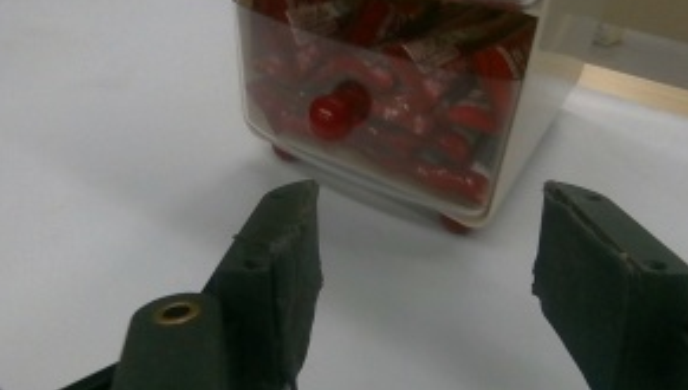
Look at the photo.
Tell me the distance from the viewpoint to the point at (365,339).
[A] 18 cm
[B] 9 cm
A
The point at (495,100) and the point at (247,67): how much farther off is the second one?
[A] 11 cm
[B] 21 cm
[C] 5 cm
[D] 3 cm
C
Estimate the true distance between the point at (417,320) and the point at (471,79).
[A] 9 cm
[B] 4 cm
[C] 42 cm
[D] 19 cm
A
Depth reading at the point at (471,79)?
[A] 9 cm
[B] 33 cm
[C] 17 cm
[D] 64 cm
C
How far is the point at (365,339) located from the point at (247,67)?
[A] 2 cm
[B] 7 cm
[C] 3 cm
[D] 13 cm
D
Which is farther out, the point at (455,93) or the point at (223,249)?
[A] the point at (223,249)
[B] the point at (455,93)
A
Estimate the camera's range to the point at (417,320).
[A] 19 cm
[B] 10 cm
A
